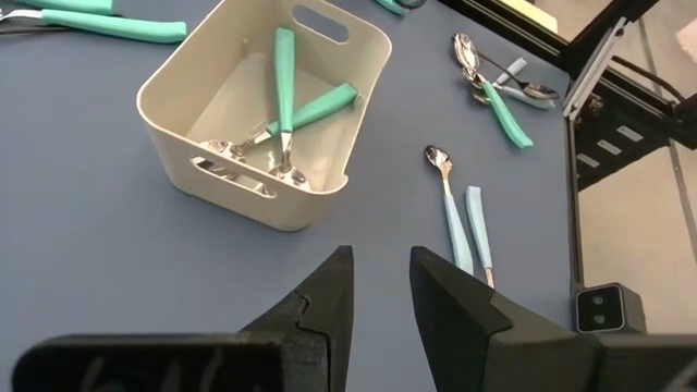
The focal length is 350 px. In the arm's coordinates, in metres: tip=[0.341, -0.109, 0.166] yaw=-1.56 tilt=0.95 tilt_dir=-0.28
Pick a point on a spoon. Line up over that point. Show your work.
Spoon: at (437, 156)
Where the gripper would land: (276, 345)
Offset right in the image: about 0.146 m
Offset up in the image: about 0.194 m
Image right, in the arm's axes = (cos(yaw), sin(yaw)) = (cos(-1.56), sin(-1.56)) = (0.011, -1.000)
Image up, in the arm's axes = (-sin(yaw), cos(yaw)) = (1.000, 0.011)
Move = offset right * image right + offset up * image up = 0.146 * (0.011, -1.000) + 0.194 * (1.000, 0.011) = (0.196, -0.144) m
New position = tip + move = (0.341, -0.109) + (0.196, -0.144) = (0.537, -0.253) m
Distance to move = sqrt(0.196^2 + (-0.144)^2) = 0.243 m
Already lined up (within 0.02 m)? 0.243 >= 0.02, so no
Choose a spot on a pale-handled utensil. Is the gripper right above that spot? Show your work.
Pale-handled utensil: at (475, 210)
Where the gripper would land: (276, 345)
Offset right in the image: about 0.180 m
Offset up in the image: about 0.134 m
Image right, in the arm's axes = (cos(yaw), sin(yaw)) = (cos(-1.56), sin(-1.56)) = (0.011, -1.000)
Image up, in the arm's axes = (-sin(yaw), cos(yaw)) = (1.000, 0.011)
Move = offset right * image right + offset up * image up = 0.180 * (0.011, -1.000) + 0.134 * (1.000, 0.011) = (0.136, -0.179) m
New position = tip + move = (0.341, -0.109) + (0.136, -0.179) = (0.477, -0.288) m
Distance to move = sqrt(0.136^2 + (-0.179)^2) = 0.225 m
Lined up (within 0.02 m)? 0.225 >= 0.02, so no
